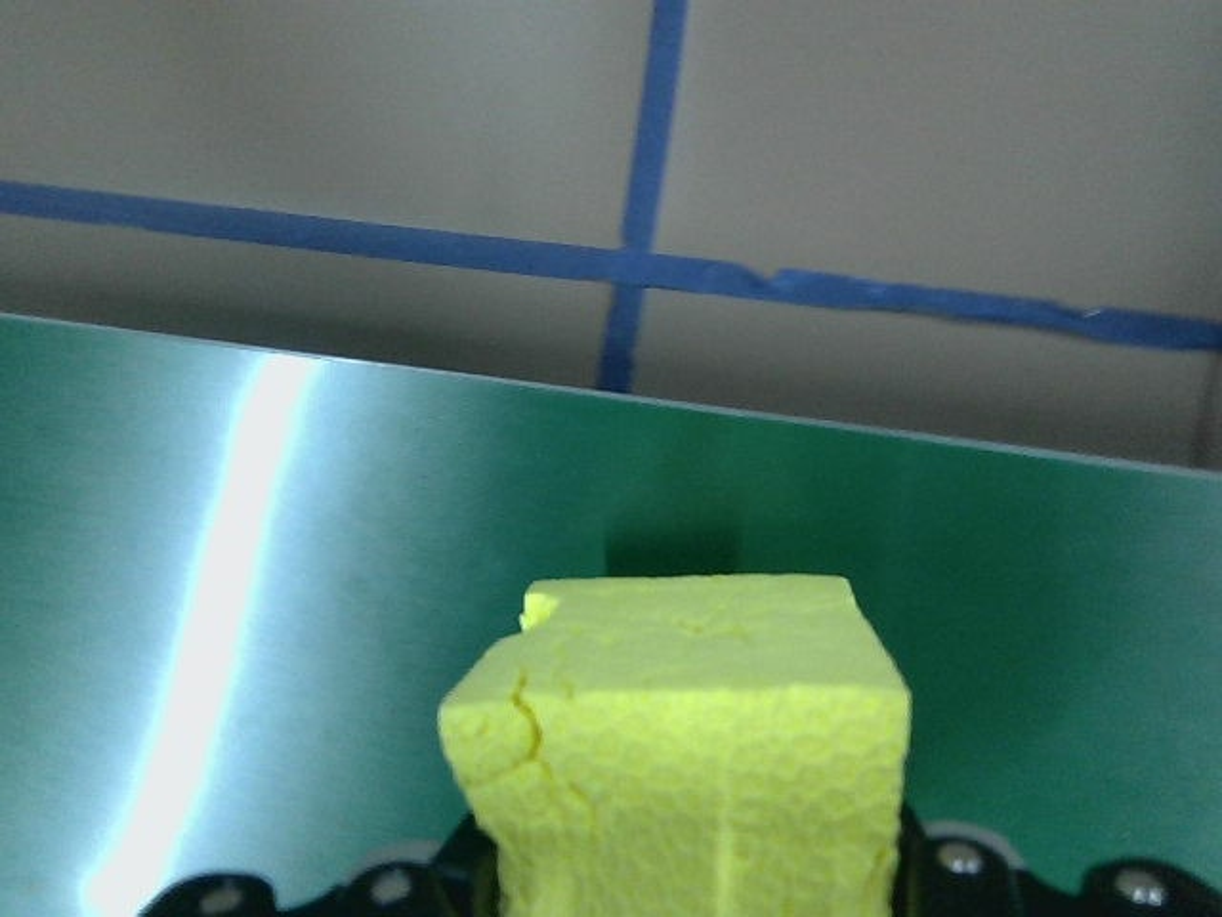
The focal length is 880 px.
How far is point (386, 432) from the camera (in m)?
0.190
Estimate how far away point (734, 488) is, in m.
0.184
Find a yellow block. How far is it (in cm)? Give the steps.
Position in the image: (680, 746)
Opposite edges: (443, 746), (905, 746)
Size in pixels = 905 - 443 = 462 px
Physical size ~ 6.3 cm
Depth = focal length * physical size / size in pixels = 880 * 6.3 / 462 = 12.0 cm
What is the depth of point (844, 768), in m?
0.119
